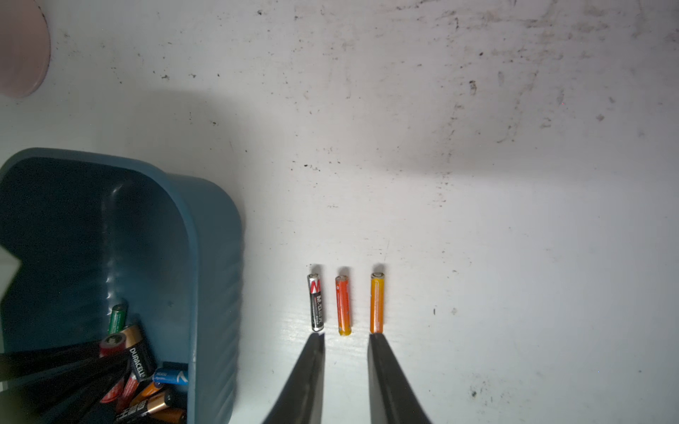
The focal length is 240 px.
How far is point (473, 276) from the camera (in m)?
0.17
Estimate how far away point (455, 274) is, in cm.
17.6
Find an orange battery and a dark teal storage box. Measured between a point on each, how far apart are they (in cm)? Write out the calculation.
Orange battery: at (340, 281), depth ~ 18.2 cm
Dark teal storage box: at (111, 228), depth ~ 22.2 cm
Gap in the image plane ~ 21.7 cm
Depth gap = 22.2 - 18.2 = 4.0 cm
Total distance = sqrt(gap in the image plane**2 + depth gap**2) = sqrt(21.7**2 + 4.0**2) = 22.1 cm
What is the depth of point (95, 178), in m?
0.21
